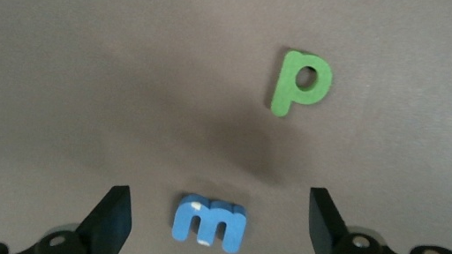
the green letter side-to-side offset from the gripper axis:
Right 32 mm
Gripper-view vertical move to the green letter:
Up
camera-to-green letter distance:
161 mm
